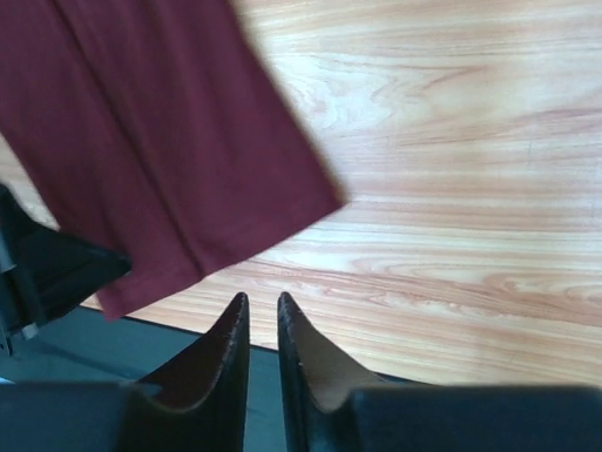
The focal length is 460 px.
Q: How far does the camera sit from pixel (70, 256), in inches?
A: 12.3 inches
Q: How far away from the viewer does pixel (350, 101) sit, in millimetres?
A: 258 millimetres
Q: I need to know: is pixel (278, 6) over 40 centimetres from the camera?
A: No
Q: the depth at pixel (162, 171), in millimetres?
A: 317 millimetres
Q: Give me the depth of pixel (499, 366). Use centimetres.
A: 27.0 centimetres
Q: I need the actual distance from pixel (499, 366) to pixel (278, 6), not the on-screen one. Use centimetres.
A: 24.2 centimetres
